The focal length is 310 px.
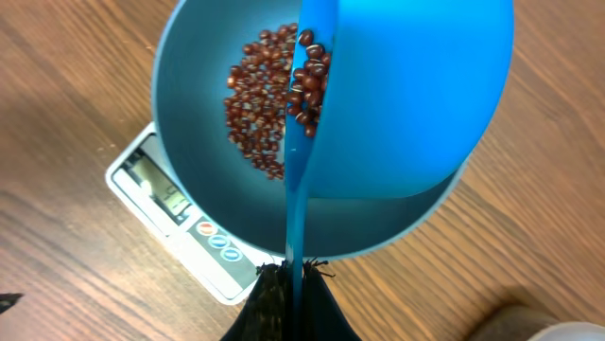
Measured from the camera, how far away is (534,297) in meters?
0.267

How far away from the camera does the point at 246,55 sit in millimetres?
212

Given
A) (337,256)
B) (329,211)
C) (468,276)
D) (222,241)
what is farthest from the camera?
(468,276)

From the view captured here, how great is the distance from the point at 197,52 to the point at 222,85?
0.103ft

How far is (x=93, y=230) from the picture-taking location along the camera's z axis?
263 millimetres

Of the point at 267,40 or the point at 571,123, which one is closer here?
the point at 267,40

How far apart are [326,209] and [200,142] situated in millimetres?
94

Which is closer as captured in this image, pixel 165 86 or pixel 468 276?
pixel 165 86

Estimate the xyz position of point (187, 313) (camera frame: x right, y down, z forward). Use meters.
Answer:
(-0.099, 0.126, 0.268)

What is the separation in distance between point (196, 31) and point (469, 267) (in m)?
0.279

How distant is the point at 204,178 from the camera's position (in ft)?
0.637

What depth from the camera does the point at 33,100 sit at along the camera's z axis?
255 millimetres

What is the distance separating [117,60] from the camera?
25.3cm

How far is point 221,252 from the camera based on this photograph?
24.6 cm

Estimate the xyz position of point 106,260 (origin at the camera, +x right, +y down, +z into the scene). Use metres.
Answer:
(-0.169, 0.080, 0.265)

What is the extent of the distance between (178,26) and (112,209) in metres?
0.180

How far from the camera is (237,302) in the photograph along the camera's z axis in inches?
9.96

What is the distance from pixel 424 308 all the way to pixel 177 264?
0.721 feet

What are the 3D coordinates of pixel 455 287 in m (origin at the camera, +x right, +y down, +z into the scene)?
(0.136, 0.103, 0.266)

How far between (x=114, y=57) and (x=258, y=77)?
135mm

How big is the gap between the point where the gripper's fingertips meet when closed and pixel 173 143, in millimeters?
123

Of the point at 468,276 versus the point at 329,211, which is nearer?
the point at 329,211

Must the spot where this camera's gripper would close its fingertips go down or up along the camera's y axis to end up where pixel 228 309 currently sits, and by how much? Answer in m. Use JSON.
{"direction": "down", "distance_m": 0.088}

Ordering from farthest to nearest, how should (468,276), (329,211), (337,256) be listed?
(468,276) → (329,211) → (337,256)

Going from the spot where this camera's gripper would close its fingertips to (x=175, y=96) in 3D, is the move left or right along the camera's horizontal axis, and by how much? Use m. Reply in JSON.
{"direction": "left", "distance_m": 0.074}

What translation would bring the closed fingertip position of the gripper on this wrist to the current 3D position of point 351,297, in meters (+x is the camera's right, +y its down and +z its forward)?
(0.045, 0.077, 0.173)

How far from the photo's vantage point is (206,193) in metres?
0.185
